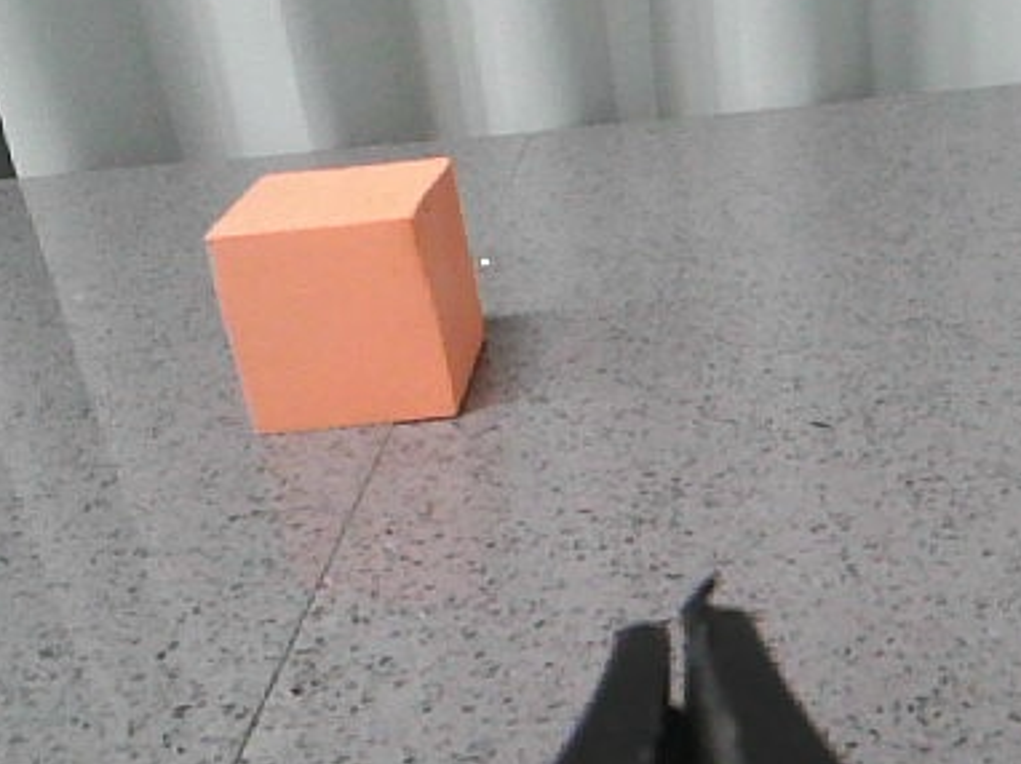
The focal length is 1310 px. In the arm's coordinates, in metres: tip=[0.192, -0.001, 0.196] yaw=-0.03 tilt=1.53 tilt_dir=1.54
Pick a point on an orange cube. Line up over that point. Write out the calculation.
Orange cube: pixel (340, 265)
Going straight down, the gripper lands: below the image
Gap right in the image ≈ -0.098 m
Gap up in the image ≈ 0.254 m
Image right, in the arm's axes = (cos(yaw), sin(yaw)) = (cos(-0.03), sin(-0.03)) = (1.000, -0.030)
Image up, in the arm's axes = (-sin(yaw), cos(yaw)) = (0.030, 1.000)
Move = gap right × image right + gap up × image up = -0.098 × (1.000, -0.030) + 0.254 × (0.030, 1.000) = (-0.090, 0.257) m
New position = tip + move = (0.192, -0.001) + (-0.090, 0.257) = (0.102, 0.256) m
Length of the move = √((-0.090)² + 0.257²) = 0.272 m
Lined up before the move (within 0.02 m)? 0.272 ≥ 0.02, so no
